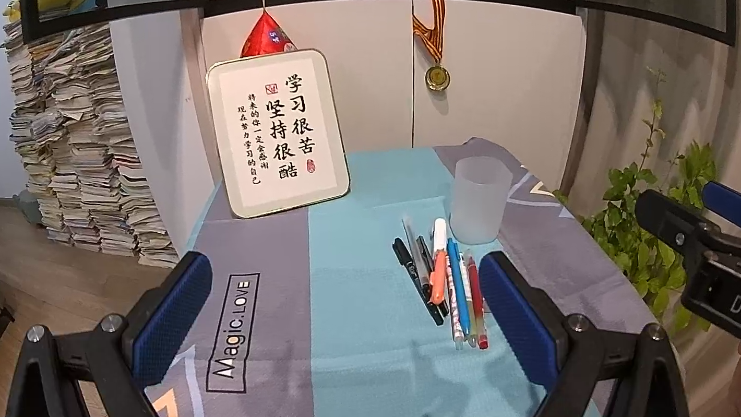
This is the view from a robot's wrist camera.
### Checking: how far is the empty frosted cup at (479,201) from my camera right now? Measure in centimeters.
35.8 centimeters

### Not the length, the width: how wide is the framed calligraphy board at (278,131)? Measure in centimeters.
18.8 centimeters

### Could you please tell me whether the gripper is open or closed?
It is open.

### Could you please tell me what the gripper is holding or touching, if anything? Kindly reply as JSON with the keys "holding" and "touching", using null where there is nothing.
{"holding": null, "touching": null}

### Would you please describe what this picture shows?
A gripper with blue pads faces a table covered with a grey and blue cloth, on which there are a group of pens, a frosted cup and a board with Chinese writing, with a medal hanging behind, stacks of paper to the left and a green plant to the right.

